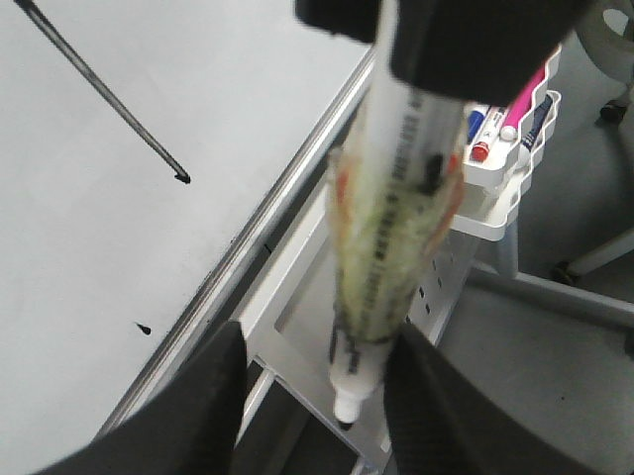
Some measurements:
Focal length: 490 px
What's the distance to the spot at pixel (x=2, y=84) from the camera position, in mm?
159 millimetres
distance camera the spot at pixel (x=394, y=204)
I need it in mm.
76 millimetres
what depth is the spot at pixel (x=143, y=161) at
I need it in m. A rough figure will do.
0.21 metres
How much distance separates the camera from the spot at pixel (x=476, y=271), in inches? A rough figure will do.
42 inches
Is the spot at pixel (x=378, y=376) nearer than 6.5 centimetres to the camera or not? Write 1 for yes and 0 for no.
0
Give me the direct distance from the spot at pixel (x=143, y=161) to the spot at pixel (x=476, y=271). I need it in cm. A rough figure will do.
97 centimetres
